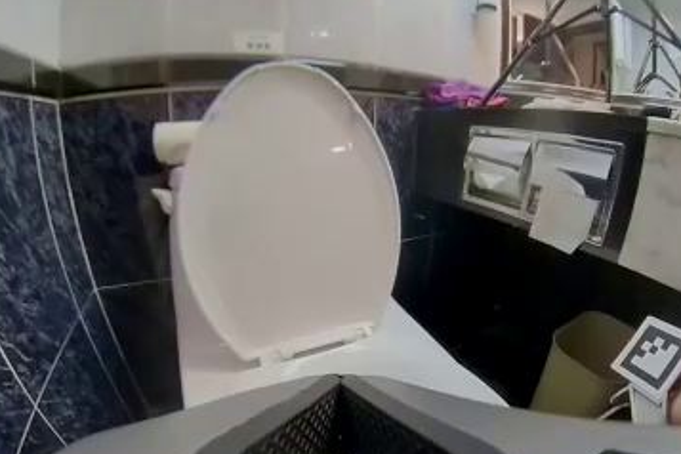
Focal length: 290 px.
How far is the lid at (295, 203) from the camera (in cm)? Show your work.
Actual size ≈ 34.6 cm
Opposite edges: (178, 238), (391, 176)
Apparent size = √((391 - 178)² + (238 - 176)²) = 222 px
Distance = focal length × actual size / apparent size = 290 × 34.6 / 222 = 45.2 cm
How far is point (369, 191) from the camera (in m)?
0.478
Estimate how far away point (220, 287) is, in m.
0.394
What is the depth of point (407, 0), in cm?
60.7
